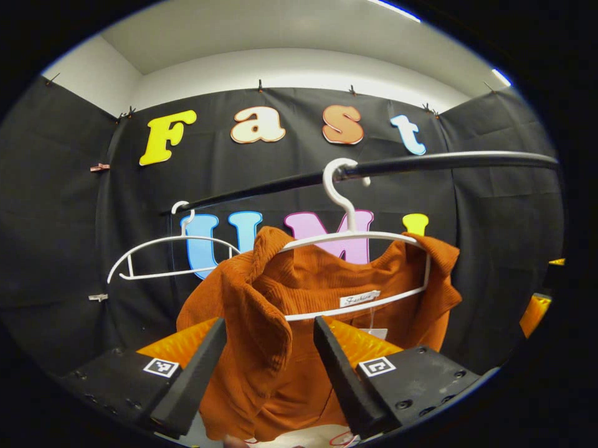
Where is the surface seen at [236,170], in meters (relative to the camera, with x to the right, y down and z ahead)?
(-0.248, -0.248, 0.753)

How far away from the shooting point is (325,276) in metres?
0.232

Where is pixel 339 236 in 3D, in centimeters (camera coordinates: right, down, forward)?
(4.3, 1.5, 20.4)

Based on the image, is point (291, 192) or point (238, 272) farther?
point (291, 192)

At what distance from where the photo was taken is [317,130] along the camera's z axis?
2.661ft

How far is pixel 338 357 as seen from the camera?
0.078 meters

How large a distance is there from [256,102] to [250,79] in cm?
27.5

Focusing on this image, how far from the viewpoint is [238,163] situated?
2.479 ft

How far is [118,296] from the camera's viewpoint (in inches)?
23.19

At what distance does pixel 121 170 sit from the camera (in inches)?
25.48

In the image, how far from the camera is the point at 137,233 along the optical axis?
654 millimetres

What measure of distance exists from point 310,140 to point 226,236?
0.583 m

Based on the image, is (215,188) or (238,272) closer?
(238,272)

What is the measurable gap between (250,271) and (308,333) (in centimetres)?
13.7

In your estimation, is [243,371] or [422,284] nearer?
[243,371]

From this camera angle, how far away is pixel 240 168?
756mm

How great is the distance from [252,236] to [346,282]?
0.554m
